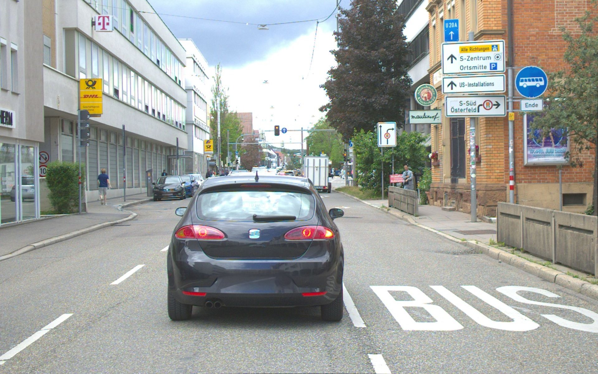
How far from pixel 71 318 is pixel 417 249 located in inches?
416

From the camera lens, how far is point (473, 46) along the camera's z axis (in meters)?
29.7

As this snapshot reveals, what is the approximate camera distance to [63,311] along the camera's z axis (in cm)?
1220

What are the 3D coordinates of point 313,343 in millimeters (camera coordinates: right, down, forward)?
(146, 1420, 9497)

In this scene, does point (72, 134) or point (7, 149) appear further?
point (72, 134)

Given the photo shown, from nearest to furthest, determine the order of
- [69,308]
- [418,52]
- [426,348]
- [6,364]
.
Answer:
[6,364] → [426,348] → [69,308] → [418,52]

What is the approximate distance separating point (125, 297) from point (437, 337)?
474 centimetres

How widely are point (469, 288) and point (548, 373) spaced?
19.6 feet

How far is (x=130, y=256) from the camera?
2026 centimetres

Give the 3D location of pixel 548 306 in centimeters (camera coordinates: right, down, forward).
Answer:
(293, 142, 1240)

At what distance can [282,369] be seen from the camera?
8444mm

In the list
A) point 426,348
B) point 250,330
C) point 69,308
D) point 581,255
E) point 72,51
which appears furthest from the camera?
point 72,51

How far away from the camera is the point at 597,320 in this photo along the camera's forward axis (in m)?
11.4

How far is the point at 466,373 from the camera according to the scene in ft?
27.3

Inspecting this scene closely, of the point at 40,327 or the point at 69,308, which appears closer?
the point at 40,327

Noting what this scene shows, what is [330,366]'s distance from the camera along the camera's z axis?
846 cm

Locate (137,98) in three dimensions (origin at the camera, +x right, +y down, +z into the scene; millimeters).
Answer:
(-9757, -5131, 65134)

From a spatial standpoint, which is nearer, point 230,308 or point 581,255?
point 230,308

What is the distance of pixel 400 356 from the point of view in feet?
29.8

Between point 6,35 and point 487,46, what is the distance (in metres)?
13.3

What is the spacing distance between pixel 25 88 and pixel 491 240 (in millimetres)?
15676

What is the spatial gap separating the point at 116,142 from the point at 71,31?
14.1m

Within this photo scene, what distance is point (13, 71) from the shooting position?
30618mm
